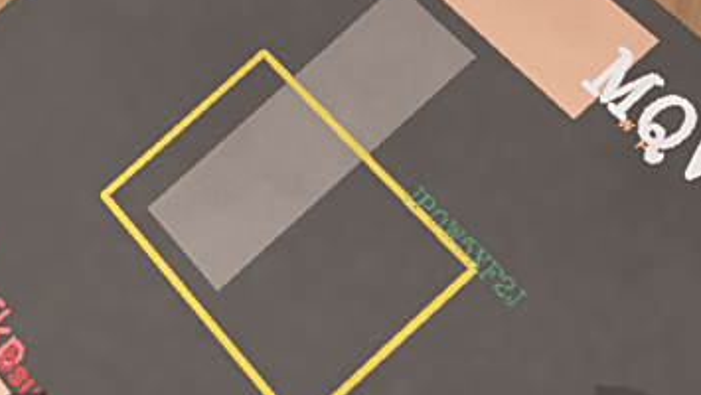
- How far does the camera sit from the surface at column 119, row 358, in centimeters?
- 18.3 centimeters
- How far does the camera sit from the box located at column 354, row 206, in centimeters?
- 18.5 centimeters
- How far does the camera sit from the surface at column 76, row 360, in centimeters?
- 18.4 centimeters
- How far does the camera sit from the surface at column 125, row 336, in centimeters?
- 18.4 centimeters
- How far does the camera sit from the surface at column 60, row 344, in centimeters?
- 18.5 centimeters
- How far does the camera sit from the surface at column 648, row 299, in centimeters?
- 17.3 centimeters
